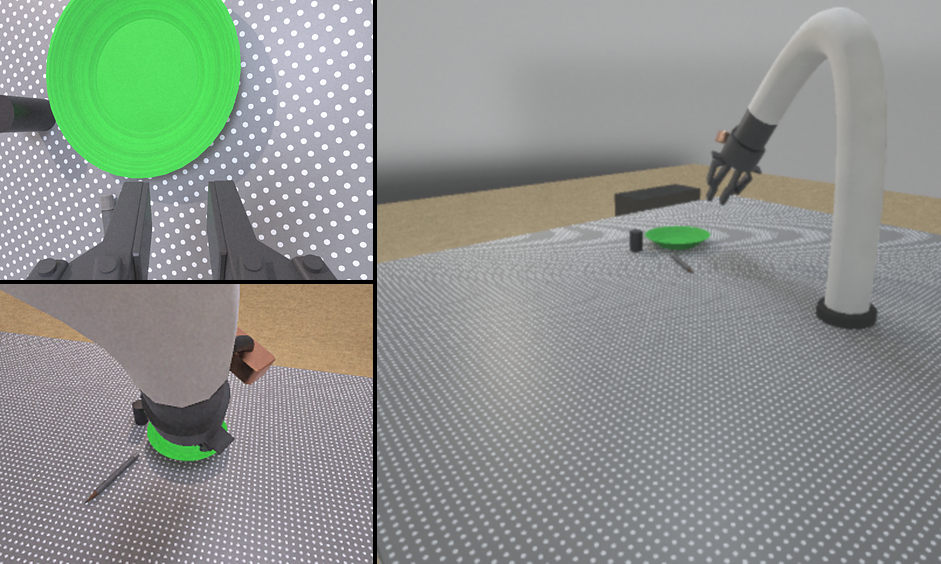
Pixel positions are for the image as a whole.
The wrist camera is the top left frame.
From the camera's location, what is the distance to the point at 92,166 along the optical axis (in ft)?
0.86

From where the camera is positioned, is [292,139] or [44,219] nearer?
[292,139]

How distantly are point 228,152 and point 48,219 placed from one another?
180 mm

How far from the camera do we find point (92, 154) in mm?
236

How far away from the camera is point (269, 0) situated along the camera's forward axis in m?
0.21

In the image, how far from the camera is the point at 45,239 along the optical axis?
0.925 feet

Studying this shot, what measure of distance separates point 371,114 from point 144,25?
171mm

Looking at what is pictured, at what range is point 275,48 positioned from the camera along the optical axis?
0.694ft

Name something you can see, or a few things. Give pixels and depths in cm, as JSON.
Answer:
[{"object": "cylinder", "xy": [18, 114], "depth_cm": 23.1}, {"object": "plate", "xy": [142, 81], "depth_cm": 23.9}]

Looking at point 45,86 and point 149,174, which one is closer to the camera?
point 149,174

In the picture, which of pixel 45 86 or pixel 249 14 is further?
pixel 45 86

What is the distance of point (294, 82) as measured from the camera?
0.686 ft

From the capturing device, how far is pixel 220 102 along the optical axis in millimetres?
206

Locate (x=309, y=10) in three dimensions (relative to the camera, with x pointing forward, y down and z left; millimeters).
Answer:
(204, -86, -82)

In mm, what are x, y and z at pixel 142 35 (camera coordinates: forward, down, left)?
(237, -81, 34)

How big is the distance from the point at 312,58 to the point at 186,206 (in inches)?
5.47

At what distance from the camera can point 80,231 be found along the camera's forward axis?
0.884 ft

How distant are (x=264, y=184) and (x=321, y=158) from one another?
1.64 inches
